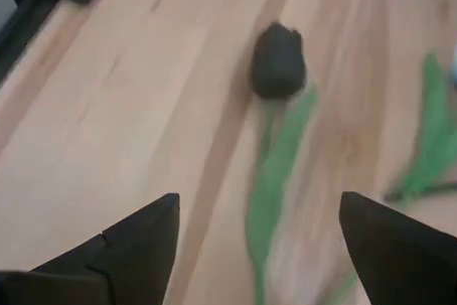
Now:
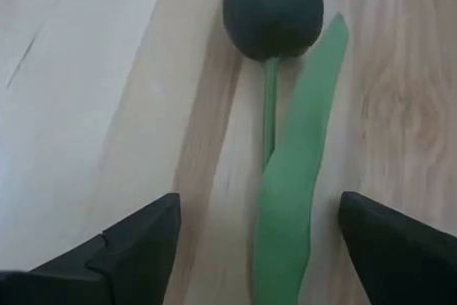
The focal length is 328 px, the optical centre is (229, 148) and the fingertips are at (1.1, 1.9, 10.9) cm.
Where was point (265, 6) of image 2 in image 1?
[274, 71]
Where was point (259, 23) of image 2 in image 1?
[268, 79]
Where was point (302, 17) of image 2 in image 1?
[294, 82]
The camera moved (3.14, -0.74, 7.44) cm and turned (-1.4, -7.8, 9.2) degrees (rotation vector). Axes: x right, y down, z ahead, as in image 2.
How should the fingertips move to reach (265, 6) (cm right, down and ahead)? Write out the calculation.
Match in image 1: (274, 71)
Lens distortion: small
Without the rotation = (274, 71) rotated by (1.4, 7.8, -9.2) degrees = (307, 50)
Shift in y = 50 - 6 = 44 px
Pixels from centre = 50 - 148 = -98 px
Depth = (focal length * move down - pixels from centre * move ahead) / shift = (328 * (-0.74) - (-98) * 7.44) / 44 = (-242.72 - (-729.12)) / 44 = 486.4 / 44 = 11.1 cm
Right of the camera = (x - centre x) * depth / focal length = (265 - 229) * 11.1 / 328 = 1.2 cm
Down from the camera = (y - centre y) * depth / focal length = (6 - 148) * 11.1 / 328 = -4.8 cm
From the fingertips = (right, down, depth) - fingertips = (1.2, -4.8, 11.1) - (1.1, 1.9, 10.9) = (0.1, -6.7, 0.2) cm
If I closed now, would that point be between the fingertips? no
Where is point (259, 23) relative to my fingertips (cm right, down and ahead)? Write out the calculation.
Match in image 1: (268, 79)
Lens distortion: small
Without the rotation = (268, 79) rotated by (1.4, 7.8, -9.2) degrees = (302, 60)
Shift in x = 302 - 259 = 43 px
Pixels from centre = 302 - 229 = 73 px
Depth = (focal length * move right - pixels from centre * move ahead) / shift = (328 * 3.14 - 73 * 7.44) / 43 = (1029.92 - 543.12) / 43 = 486.8 / 43 = 11.3 cm
Right of the camera = (x - centre x) * depth / focal length = (259 - 229) * 11.3 / 328 = 1.0 cm
Down from the camera = (y - centre y) * depth / focal length = (23 - 148) * 11.3 / 328 = -4.3 cm
From the fingertips = (right, down, depth) - fingertips = (1.0, -4.3, 11.3) - (1.1, 1.9, 10.9) = (-0.1, -6.2, 0.4) cm
If I closed now, would that point be between the fingertips? no
